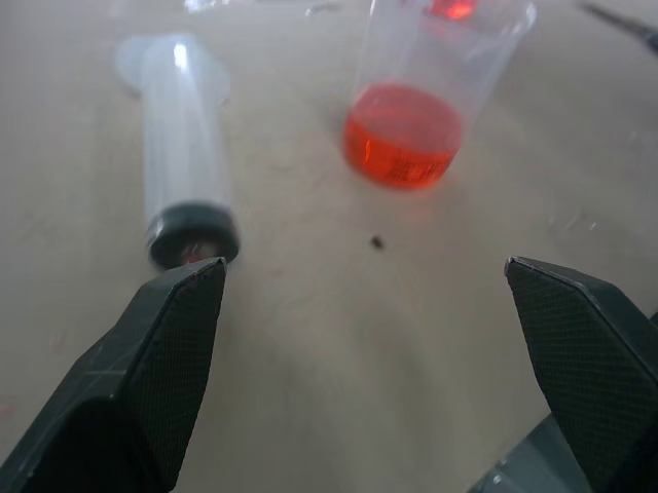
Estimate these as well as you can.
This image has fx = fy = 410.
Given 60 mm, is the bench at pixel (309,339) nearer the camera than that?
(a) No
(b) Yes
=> (a)
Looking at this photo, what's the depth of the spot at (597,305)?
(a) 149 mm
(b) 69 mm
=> (b)
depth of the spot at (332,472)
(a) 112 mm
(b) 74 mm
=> (a)
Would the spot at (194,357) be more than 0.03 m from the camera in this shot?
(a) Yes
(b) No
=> (a)
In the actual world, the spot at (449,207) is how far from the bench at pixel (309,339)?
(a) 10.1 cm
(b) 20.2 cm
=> (a)
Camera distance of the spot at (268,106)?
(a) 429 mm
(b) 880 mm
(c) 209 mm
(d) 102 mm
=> (c)
